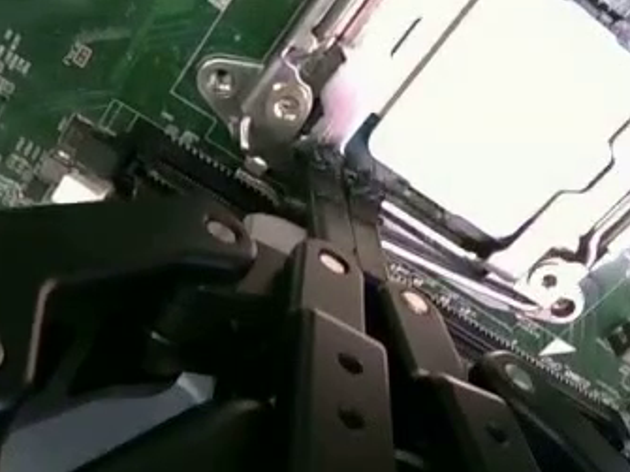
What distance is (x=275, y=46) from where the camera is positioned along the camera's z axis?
0.144 metres

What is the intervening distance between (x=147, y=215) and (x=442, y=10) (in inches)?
2.60

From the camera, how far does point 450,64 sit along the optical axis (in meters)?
0.138

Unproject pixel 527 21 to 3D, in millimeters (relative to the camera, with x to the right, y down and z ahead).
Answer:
(37, -37, 134)

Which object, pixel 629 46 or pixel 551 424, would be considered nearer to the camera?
pixel 551 424

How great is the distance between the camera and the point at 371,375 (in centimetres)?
9.2

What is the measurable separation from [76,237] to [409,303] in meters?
0.055

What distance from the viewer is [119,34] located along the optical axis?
5.57 inches

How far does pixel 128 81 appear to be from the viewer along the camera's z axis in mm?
146

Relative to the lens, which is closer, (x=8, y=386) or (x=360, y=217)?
(x=8, y=386)

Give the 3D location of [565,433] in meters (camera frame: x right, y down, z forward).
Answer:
(0.035, 0.028, 0.107)

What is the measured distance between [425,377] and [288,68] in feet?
0.217

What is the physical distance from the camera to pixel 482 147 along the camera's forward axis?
0.147 metres

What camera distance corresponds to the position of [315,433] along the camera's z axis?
3.01 inches

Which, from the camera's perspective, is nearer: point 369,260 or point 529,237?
point 369,260

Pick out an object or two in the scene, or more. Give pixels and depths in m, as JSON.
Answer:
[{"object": "thin silvery metal cpu cover", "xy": [461, 215], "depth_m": 0.155}, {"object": "pale silvery-grey square cpu", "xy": [518, 94], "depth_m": 0.141}]

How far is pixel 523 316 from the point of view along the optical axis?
0.177m

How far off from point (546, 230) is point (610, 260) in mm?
22
